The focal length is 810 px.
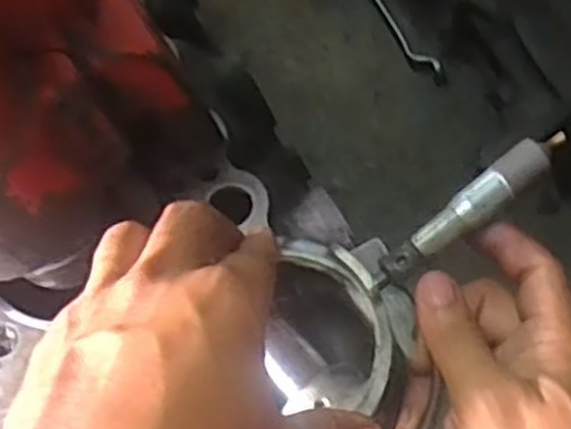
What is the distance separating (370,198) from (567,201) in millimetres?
184

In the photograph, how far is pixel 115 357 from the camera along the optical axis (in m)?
0.239

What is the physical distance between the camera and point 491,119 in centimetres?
73.7

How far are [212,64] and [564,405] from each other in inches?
11.87

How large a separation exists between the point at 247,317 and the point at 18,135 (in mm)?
123

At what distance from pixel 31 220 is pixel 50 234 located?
18mm

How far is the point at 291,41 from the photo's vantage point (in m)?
0.839

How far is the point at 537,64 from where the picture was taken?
0.687 m

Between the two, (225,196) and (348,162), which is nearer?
(225,196)

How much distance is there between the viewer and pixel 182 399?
0.749ft

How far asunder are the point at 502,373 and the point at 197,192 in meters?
0.226

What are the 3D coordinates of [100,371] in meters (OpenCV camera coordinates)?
(-0.051, 0.044, 0.236)

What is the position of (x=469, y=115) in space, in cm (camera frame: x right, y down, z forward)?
(17.4, -9.4, 75.7)

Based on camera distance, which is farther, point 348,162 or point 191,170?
point 348,162

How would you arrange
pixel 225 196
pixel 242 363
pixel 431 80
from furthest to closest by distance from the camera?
pixel 431 80
pixel 225 196
pixel 242 363

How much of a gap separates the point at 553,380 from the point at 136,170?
0.257 metres

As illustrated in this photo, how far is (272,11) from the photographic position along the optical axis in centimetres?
86.4

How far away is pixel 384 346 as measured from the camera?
12.57 inches

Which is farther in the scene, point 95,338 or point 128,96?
point 128,96

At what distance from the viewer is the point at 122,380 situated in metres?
0.232

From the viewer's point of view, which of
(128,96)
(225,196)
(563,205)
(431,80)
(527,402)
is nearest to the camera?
(527,402)

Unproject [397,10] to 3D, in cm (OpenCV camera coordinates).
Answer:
(11.5, -20.7, 83.0)

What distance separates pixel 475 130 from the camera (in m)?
0.743
